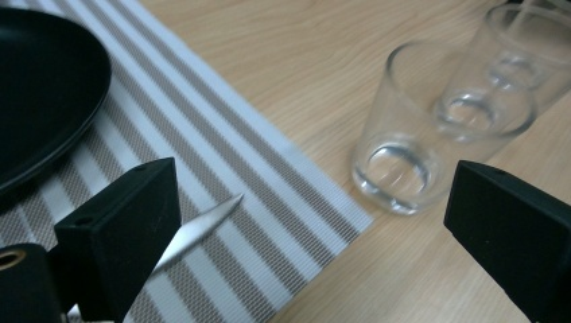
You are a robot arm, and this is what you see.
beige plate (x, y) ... Not in the image
the single knife located at (198, 228) depth (centimetres) ... 17.0
striped placemat (x, y) ... (222, 155)
the point at (330, 119) to the point at (135, 156) dist (centimetres) ... 14.9
